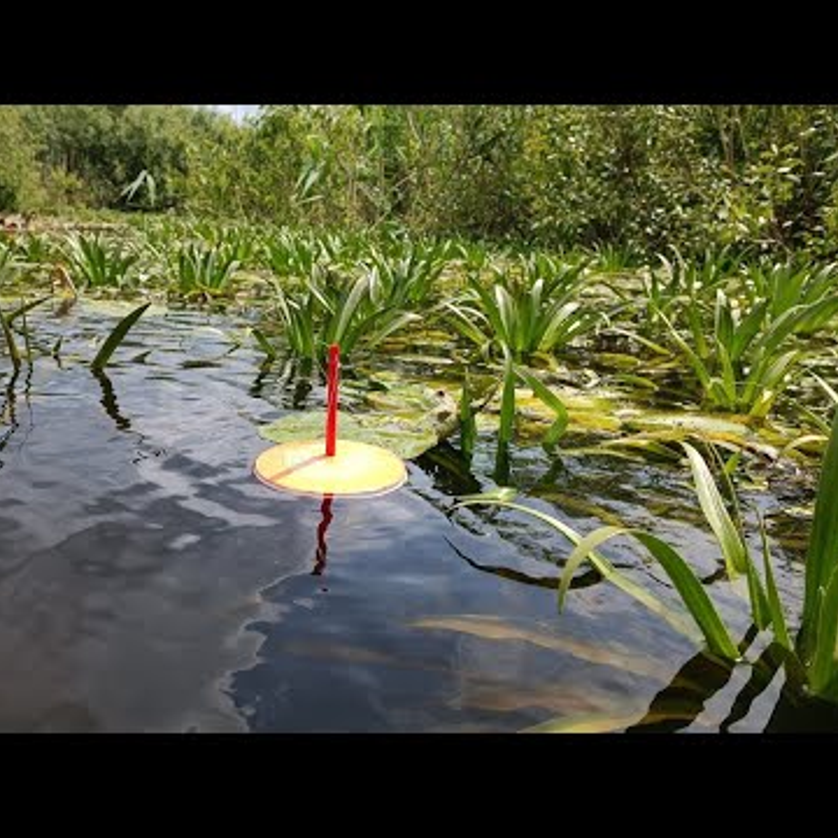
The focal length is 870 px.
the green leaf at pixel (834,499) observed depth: 567 mm.
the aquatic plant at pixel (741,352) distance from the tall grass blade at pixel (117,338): 873 mm.
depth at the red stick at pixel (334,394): 859 mm.
